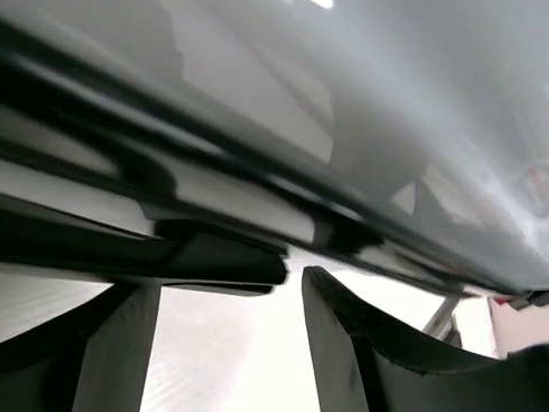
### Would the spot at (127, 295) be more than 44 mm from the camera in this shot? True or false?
True.

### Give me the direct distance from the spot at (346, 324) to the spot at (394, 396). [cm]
3.2 cm.

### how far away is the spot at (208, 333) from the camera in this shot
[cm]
21.9 cm.

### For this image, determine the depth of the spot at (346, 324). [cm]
9.1 cm.

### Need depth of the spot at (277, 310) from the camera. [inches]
10.6 in.

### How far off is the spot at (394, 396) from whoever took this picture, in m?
0.059 m.

